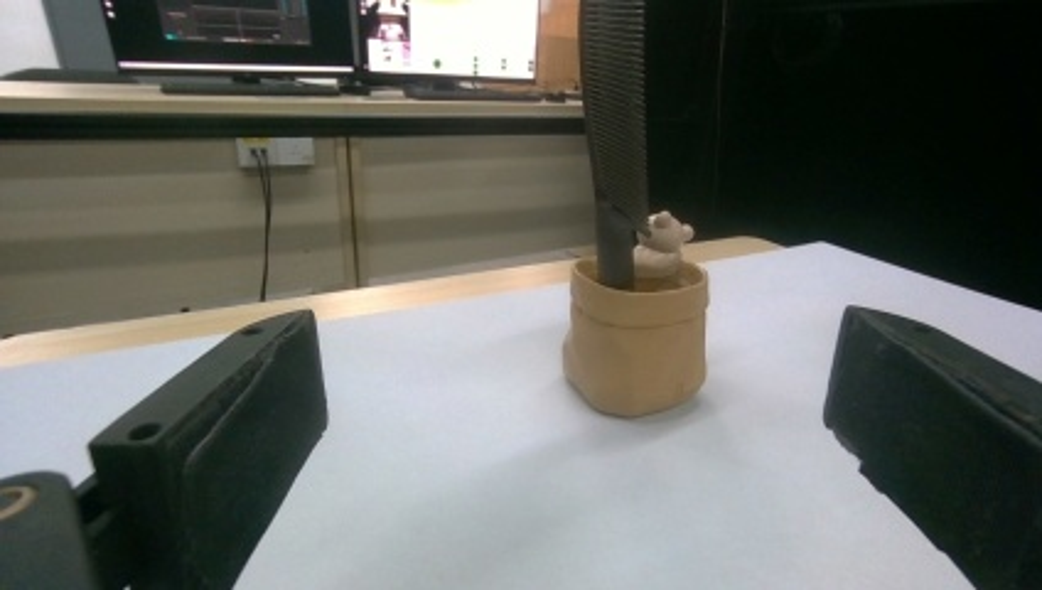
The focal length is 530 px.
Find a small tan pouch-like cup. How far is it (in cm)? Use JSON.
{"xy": [635, 340], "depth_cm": 27.5}
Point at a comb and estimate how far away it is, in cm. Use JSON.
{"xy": [603, 102], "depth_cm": 22.5}
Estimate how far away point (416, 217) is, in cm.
154.8
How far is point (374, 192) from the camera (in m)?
1.462
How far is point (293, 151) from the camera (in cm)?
128.6
